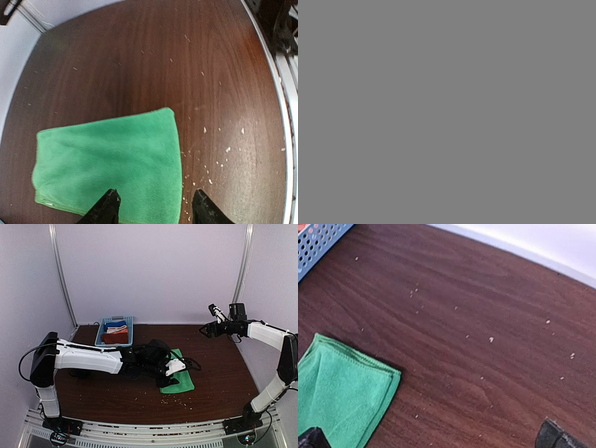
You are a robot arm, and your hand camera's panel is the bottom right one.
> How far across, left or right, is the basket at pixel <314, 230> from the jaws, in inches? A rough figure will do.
8 in left.
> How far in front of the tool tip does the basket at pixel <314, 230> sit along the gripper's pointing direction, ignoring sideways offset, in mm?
372 mm.
